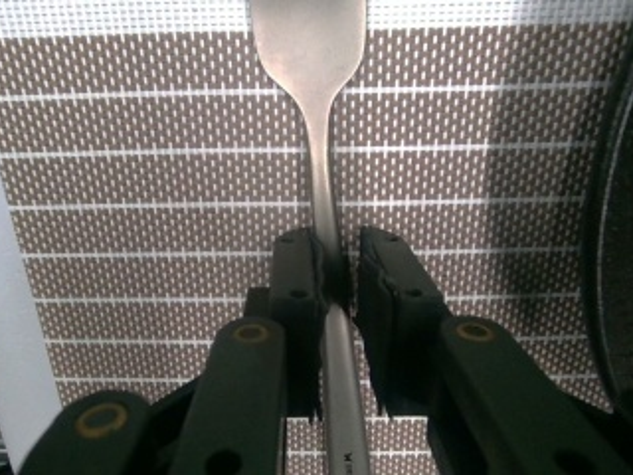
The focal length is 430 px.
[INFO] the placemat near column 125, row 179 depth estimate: 100 mm.
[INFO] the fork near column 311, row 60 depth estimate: 90 mm.
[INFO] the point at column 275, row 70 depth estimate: 91 mm.
